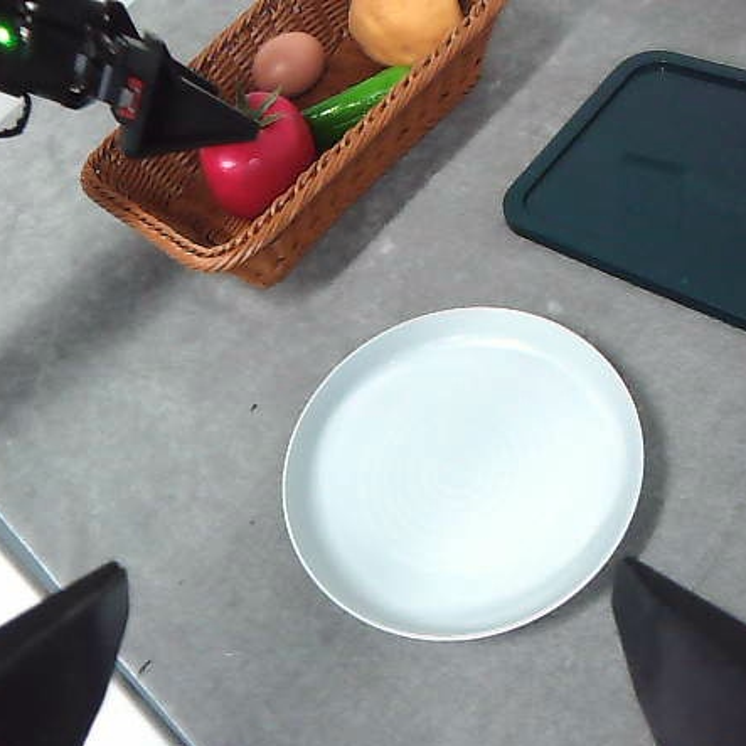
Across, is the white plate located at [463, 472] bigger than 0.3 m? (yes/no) no
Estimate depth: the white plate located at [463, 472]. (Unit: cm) It's roughly 39.6 cm from the lens.
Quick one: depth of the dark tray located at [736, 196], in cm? 42.6 cm, roughly.
